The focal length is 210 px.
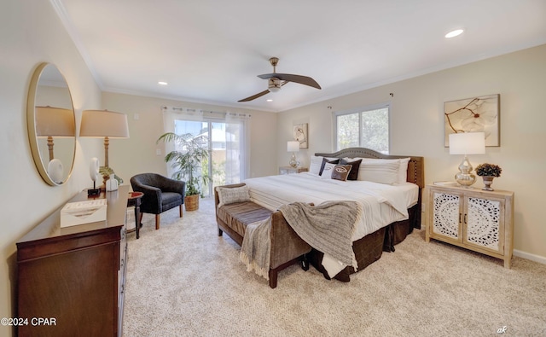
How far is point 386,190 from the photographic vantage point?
8.79 ft

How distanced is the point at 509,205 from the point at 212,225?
3.78 m

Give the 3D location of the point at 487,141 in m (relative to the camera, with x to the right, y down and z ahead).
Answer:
(2.69, -0.34, 2.57)

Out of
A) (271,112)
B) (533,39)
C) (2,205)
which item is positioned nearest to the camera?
(2,205)

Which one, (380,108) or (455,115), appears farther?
(380,108)

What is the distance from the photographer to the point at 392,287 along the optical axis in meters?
1.92

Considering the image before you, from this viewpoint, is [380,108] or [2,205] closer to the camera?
[2,205]

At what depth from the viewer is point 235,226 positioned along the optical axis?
242 cm

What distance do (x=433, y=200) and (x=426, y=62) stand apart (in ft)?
6.23

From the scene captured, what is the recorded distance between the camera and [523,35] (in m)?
2.17

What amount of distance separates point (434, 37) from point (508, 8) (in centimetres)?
53

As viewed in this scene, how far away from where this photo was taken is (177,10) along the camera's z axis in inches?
70.3

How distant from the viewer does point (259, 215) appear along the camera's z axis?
8.18ft

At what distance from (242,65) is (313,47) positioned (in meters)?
1.04

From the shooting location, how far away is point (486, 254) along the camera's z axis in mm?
2398

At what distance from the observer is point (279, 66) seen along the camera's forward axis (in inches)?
116

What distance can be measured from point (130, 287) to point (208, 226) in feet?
5.00

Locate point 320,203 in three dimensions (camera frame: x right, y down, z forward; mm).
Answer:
(505, 373, 2193)

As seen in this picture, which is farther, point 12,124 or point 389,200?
point 389,200

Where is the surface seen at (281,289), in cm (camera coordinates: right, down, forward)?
(8, 112, 189)

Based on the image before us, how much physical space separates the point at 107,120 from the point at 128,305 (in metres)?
1.78

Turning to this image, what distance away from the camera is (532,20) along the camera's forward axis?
75.9 inches

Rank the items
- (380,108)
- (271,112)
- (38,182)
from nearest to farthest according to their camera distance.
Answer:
(38,182) < (380,108) < (271,112)
